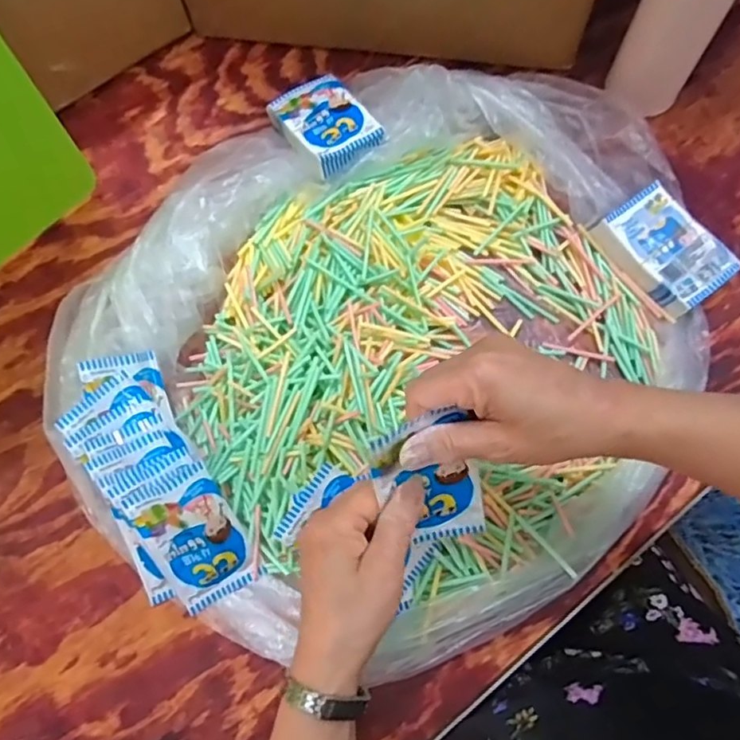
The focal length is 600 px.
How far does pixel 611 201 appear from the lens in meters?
0.557

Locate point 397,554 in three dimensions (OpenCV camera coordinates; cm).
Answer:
(1.6, 10.6, 33.9)

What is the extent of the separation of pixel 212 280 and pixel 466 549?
11.78 inches

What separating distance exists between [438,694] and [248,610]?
15.5cm

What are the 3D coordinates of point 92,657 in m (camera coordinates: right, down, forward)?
(-0.211, 0.220, 0.447)

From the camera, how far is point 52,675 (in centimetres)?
44.2

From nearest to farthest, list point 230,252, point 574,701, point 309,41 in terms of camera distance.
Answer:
point 574,701 < point 230,252 < point 309,41

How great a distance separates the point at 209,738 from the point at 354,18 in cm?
64.5

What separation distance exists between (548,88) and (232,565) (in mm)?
502

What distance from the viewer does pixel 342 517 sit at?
33.6cm

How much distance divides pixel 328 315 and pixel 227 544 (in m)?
0.199

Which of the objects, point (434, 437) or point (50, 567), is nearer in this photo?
point (434, 437)

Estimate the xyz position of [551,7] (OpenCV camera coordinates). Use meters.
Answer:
(0.169, -0.334, 0.581)

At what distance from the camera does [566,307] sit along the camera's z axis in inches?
20.72

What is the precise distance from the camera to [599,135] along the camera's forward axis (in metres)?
0.551

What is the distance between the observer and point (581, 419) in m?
0.308

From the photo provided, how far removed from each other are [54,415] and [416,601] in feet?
1.000

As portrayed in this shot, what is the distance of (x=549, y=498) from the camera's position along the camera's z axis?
45.3cm

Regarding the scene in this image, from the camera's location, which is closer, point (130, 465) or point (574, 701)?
point (574, 701)

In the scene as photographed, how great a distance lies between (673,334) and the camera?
51.0 centimetres

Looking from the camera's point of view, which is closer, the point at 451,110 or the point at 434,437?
the point at 434,437

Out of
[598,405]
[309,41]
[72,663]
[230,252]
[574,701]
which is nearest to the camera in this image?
[598,405]

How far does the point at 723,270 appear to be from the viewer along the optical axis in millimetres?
516
